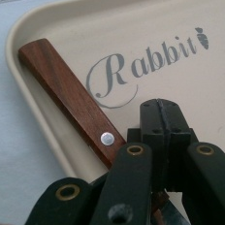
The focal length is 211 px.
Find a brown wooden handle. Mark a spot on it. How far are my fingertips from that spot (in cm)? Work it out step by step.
Where the fingertips would meet: pixel (154, 118), depth ~ 11.2 cm
Brown wooden handle: pixel (71, 100), depth ~ 9.8 cm
Ahead = object depth - fingertip depth = 9.8 - 11.2 = -1.4 cm
Right of the fingertips ~ -4.0 cm
Down from the fingertips ~ -0.9 cm
Total distance = sqrt(ahead**2 + right**2 + down**2) = sqrt((-1.4)**2 + (-4.0)**2 + (-0.9)**2) = 4.3 cm
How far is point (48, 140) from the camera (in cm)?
8.8
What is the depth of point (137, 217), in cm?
4.7
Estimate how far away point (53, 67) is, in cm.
10.1
